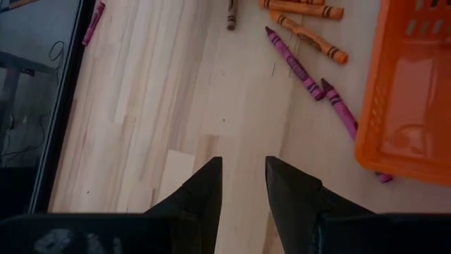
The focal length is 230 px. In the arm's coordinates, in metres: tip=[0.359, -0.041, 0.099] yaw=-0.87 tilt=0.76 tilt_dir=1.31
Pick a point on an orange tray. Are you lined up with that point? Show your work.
Orange tray: pixel (403, 144)
Where the gripper would land, going straight down: (296, 177)
Gap right in the picture ≈ 0.078 m
Gap up in the picture ≈ 0.021 m
Picture right, in the arm's axes = (cos(yaw), sin(yaw)) = (cos(-0.87), sin(-0.87)) = (0.645, -0.764)
Picture up, in the arm's axes = (-sin(yaw), cos(yaw)) = (0.764, 0.645)
Move = gap right * picture right + gap up * picture up = 0.078 * (0.645, -0.764) + 0.021 * (0.764, 0.645) = (0.066, -0.046) m
Goal = tip + move = (0.359, -0.041) + (0.066, -0.046) = (0.425, -0.087) m
Length of the move = sqrt(0.066^2 + (-0.046)^2) = 0.080 m
Lined up (within 0.02 m)? 0.080 >= 0.02, so no
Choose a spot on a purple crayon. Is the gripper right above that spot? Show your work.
Purple crayon: pixel (309, 83)
Where the gripper would land, going straight down: (296, 177)
Gap right in the picture ≈ 0.019 m
Gap up in the picture ≈ 0.078 m
Picture right, in the arm's axes = (cos(yaw), sin(yaw)) = (cos(-0.87), sin(-0.87)) = (0.645, -0.764)
Picture up, in the arm's axes = (-sin(yaw), cos(yaw)) = (0.764, 0.645)
Move = gap right * picture right + gap up * picture up = 0.019 * (0.645, -0.764) + 0.078 * (0.764, 0.645) = (0.072, 0.036) m
Goal = tip + move = (0.359, -0.041) + (0.072, 0.036) = (0.431, -0.005) m
Length of the move = sqrt(0.072^2 + 0.036^2) = 0.080 m
Lined up (within 0.02 m)? 0.080 >= 0.02, so no
